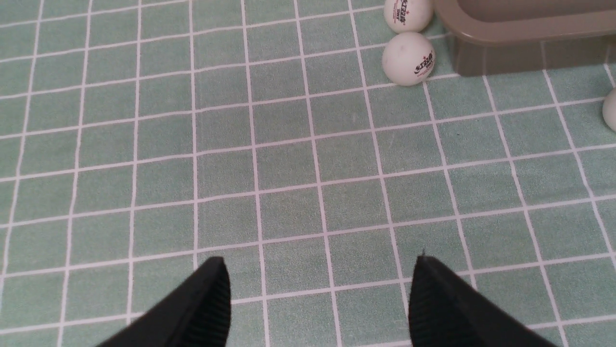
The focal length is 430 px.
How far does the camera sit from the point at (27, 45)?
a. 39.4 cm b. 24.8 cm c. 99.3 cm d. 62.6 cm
a
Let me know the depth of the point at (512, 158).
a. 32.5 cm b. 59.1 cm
a
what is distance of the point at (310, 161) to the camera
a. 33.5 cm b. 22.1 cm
a
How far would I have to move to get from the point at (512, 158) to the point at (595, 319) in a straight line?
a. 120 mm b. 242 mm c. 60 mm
a
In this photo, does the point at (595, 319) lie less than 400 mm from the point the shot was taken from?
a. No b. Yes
b
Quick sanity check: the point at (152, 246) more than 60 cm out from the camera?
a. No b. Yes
a
